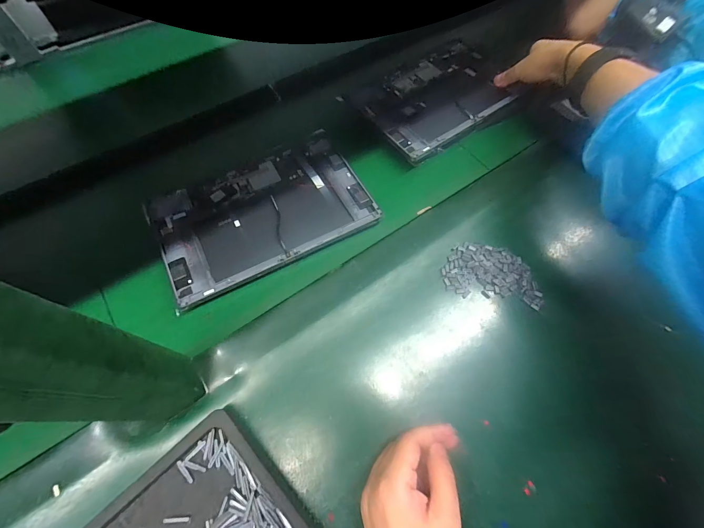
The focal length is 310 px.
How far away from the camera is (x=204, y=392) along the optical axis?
0.295 metres

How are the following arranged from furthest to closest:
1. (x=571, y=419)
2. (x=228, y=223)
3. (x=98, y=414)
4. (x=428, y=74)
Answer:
(x=428, y=74)
(x=228, y=223)
(x=571, y=419)
(x=98, y=414)

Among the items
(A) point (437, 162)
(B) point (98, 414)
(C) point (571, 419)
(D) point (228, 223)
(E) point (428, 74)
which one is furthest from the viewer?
(E) point (428, 74)

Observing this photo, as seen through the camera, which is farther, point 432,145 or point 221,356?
point 432,145

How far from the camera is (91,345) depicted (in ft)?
0.564

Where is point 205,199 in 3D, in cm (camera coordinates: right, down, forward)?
(-18.6, -8.3, 39.6)

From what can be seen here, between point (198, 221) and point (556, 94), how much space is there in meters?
0.519

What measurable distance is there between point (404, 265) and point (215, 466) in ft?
0.868

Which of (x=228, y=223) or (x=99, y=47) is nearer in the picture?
(x=228, y=223)

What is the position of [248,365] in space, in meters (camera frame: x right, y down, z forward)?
(-0.103, 0.101, 0.308)

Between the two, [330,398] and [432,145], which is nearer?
[330,398]

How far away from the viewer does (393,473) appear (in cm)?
22.7

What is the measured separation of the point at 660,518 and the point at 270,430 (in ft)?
1.171

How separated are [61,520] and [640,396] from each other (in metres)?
0.542

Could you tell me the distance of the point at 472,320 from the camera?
0.340 m

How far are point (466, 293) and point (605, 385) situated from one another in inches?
6.48

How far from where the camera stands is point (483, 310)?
346mm

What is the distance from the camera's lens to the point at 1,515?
0.256m

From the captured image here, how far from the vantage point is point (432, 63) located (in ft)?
1.682

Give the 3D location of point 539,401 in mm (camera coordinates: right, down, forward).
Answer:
(192, 141, 319)

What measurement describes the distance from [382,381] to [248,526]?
15.9 centimetres

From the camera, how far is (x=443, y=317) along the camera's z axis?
1.117 feet

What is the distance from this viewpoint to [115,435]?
279 mm
